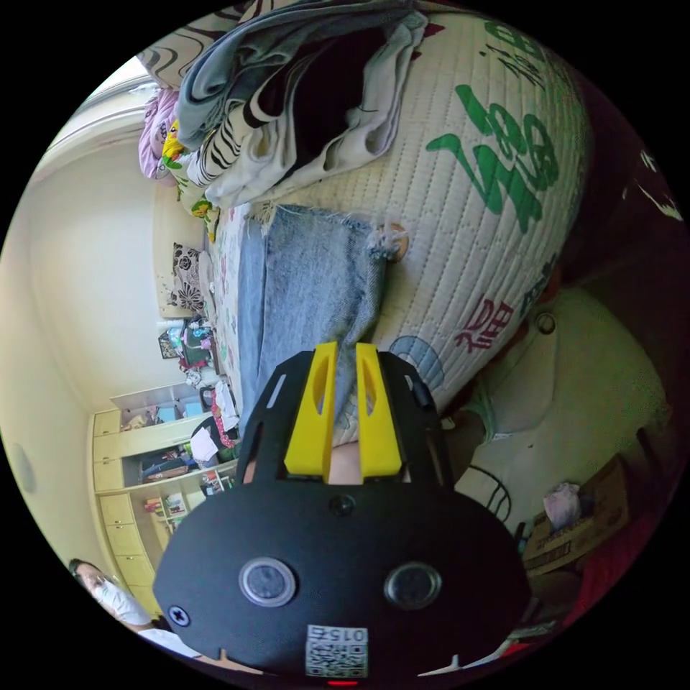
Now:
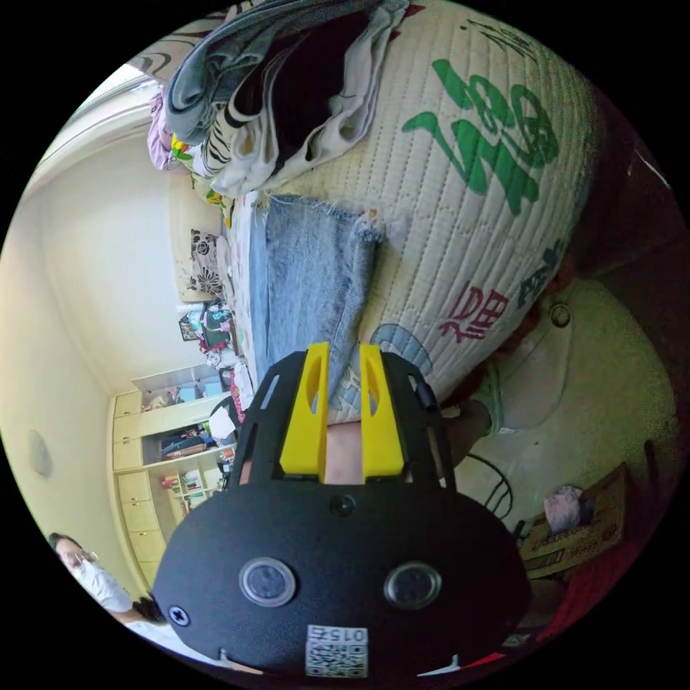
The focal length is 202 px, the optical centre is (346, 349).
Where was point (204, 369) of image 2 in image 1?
[183, 389]
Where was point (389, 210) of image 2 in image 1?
[412, 225]
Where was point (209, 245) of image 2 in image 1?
[191, 260]
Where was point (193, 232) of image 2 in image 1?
[176, 246]
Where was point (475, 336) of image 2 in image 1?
[483, 345]
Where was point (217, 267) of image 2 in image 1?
[199, 282]
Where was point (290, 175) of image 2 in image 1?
[297, 184]
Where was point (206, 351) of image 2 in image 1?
[186, 370]
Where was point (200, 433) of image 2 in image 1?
[181, 455]
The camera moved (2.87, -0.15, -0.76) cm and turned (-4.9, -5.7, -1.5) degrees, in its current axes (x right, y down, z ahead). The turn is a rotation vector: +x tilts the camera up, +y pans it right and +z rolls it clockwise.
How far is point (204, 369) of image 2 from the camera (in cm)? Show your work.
Same point in image 1: (183, 389)
Lens distortion: too large to triangulate
Depth ≈ 245.7 cm
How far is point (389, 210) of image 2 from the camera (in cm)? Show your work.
Same point in image 1: (412, 225)
Lens distortion: too large to triangulate
Depth ≈ 10.9 cm
